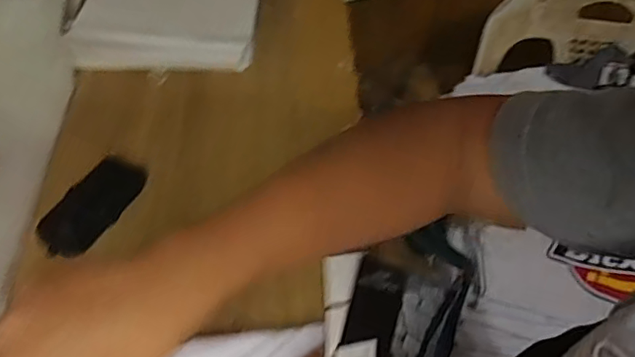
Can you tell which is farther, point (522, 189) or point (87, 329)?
point (522, 189)

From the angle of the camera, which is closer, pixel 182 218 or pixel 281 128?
pixel 182 218

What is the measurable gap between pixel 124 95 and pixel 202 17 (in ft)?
0.445

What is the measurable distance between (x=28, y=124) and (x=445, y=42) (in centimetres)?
86.9

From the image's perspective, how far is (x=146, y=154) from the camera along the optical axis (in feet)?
1.940

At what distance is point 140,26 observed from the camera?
2.049ft

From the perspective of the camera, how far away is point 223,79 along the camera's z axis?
0.615 m

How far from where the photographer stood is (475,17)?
111.1 centimetres

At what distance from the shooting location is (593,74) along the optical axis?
38.00 inches

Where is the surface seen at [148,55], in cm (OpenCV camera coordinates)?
(-20.2, -14.7, 62.1)

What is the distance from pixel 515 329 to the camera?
0.814 metres

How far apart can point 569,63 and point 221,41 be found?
645mm

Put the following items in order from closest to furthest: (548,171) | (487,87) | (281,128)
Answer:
(548,171) < (281,128) < (487,87)

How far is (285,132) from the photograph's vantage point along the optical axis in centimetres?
59.8

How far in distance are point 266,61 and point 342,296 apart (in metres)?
0.347

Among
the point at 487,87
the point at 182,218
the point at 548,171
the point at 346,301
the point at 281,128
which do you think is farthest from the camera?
the point at 487,87

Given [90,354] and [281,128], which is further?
[281,128]

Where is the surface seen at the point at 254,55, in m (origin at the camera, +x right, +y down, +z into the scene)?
(-0.075, -0.145, 0.622)

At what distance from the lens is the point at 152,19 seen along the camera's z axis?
633mm

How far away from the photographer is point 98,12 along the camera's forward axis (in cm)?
62.0

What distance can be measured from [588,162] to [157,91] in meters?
0.486

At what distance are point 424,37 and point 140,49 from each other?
2.331ft

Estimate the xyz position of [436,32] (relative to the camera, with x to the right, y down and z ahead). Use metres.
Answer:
(0.248, -0.309, 1.150)
